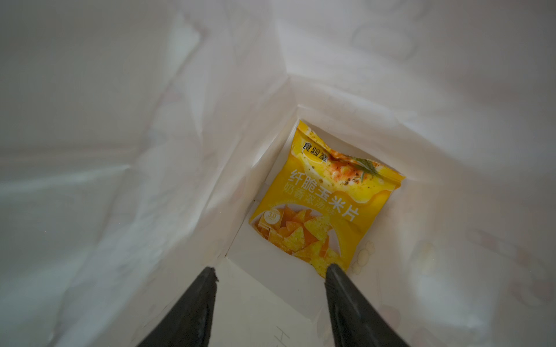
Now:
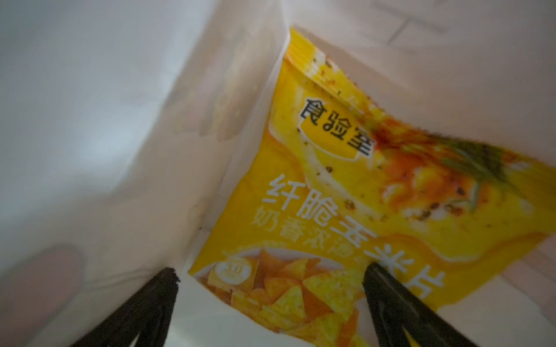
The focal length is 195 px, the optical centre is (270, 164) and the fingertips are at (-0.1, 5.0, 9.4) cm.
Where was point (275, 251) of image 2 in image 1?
[291, 205]
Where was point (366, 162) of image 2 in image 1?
[325, 163]
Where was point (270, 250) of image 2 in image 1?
[289, 205]
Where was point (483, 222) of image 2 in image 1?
[366, 186]
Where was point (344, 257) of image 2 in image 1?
[321, 209]
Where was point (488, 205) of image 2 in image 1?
[367, 179]
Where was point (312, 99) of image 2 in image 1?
[306, 142]
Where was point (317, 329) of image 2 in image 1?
[310, 250]
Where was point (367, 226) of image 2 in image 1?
[327, 189]
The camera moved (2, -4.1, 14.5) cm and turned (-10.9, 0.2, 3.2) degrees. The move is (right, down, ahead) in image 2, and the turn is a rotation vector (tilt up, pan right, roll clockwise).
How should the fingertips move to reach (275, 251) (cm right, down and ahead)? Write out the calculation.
In image 1: (291, 205)
Lens distortion: small
With the camera's turn undone = (291, 205) rotated by (10.9, -0.2, -3.2) degrees = (291, 166)
Disparity in y = 166 - 251 = -85 px
Pixels from centre = 166 - 164 = 2 px
Depth = (focal length * move down - pixels from centre * move ahead) / disparity = (195 * (-4.1) - 2 * 14.5) / (-85) = (-799.5 - 29) / (-85) = -828.5 / (-85) = 9.7 cm
Right of the camera: about 0.3 cm
Down from the camera: about 4.1 cm
Offset = (right, down, depth) - fingertips = (0.3, 4.1, 9.7) - (-0.1, 5.0, 9.4) = (0.4, -0.9, 0.3) cm
Would the fingertips close on that exact spot? maybe
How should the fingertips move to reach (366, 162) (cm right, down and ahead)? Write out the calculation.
In image 1: (325, 163)
Lens distortion: small
With the camera's turn undone = (325, 163) rotated by (10.9, -0.2, -3.2) degrees = (324, 122)
Disparity in x = 324 - 366 = -42 px
Pixels from centre = 324 - 270 = 54 px
Depth = (focal length * move right - pixels from centre * move ahead) / disparity = (195 * 2 - 54 * 14.5) / (-42) = (390 - 783) / (-42) = -393 / (-42) = 9.4 cm
Right of the camera = (x - centre x) * depth / focal length = (366 - 270) * 9.4 / 195 = 4.6 cm
Down from the camera = (y - centre y) * depth / focal length = (162 - 164) * 9.4 / 195 = -0.1 cm
Offset = (right, down, depth) - fingertips = (4.6, -0.1, 9.4) - (-0.1, 5.0, 9.4) = (4.7, -5.1, 0.0) cm
Would the fingertips close on that exact spot? no
